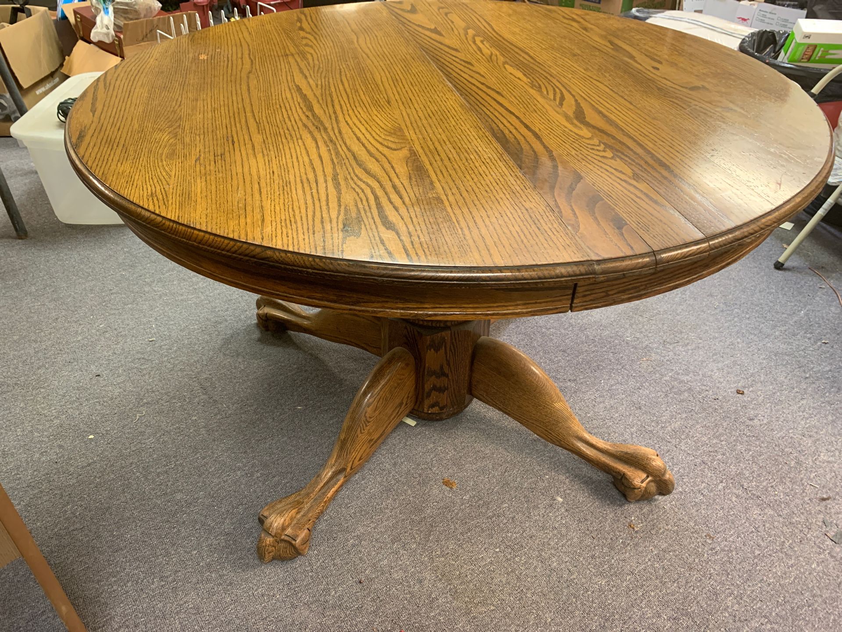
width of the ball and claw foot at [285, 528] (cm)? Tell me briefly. roughly 11 centimetres
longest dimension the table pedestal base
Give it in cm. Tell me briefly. It's 87 centimetres long.
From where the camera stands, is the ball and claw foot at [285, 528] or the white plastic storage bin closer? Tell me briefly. The ball and claw foot.
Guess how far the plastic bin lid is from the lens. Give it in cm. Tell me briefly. 236 centimetres.
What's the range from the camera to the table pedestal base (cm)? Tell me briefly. About 177 centimetres.
